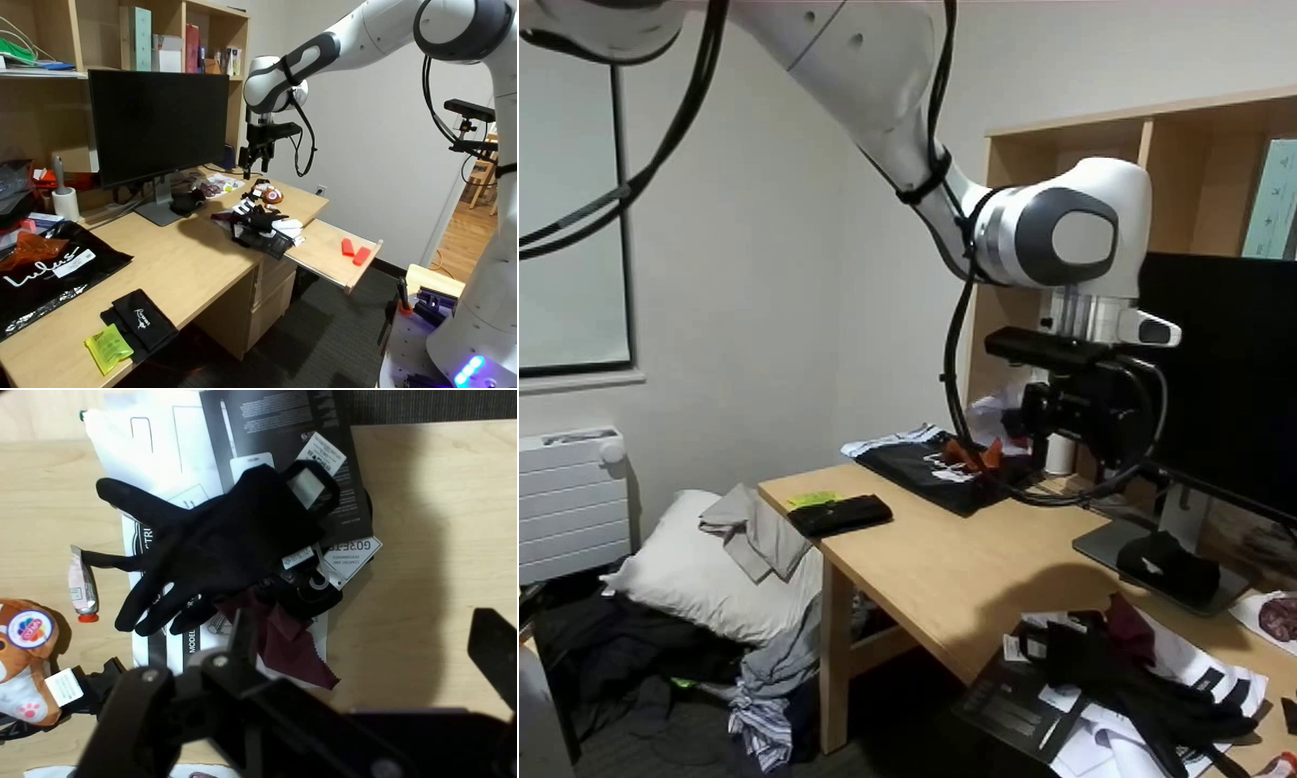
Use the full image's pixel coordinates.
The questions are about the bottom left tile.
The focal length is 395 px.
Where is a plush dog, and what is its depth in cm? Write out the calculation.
Location: (9, 663)
Edges: (6, 598), (8, 714)
Apparent span = √((8 - 6)² + (714 - 598)²) = 116 px
Real span ≈ 11.5 cm
Depth = focal length × real span / apparent span = 395 × 11.5 / 116 = 39.2 cm
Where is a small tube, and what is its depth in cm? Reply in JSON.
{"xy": [83, 584], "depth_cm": 39.8}
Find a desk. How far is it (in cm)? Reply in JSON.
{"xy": [510, 525], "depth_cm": 39.2}
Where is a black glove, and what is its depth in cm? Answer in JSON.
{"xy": [224, 535], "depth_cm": 34.6}
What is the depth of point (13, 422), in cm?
43.3
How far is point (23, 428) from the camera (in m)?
0.434
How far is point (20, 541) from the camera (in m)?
0.400
